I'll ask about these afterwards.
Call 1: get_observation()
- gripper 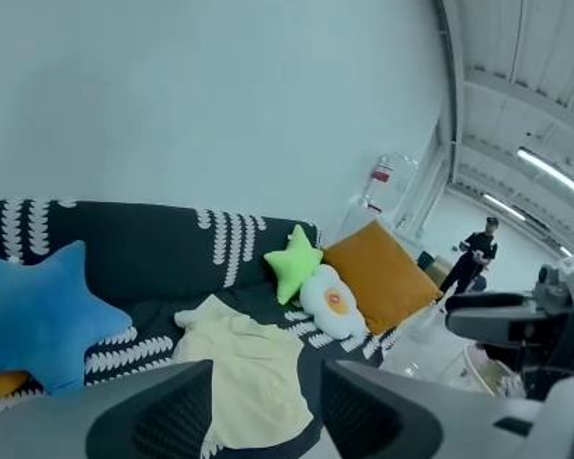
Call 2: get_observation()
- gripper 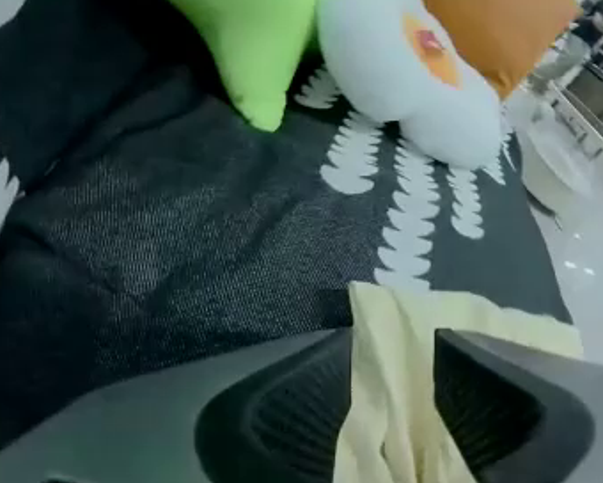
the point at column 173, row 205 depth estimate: 19 cm.
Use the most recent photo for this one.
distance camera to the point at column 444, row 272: 19 cm.
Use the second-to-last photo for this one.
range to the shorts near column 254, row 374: 45 cm.
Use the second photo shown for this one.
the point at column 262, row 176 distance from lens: 21 cm.
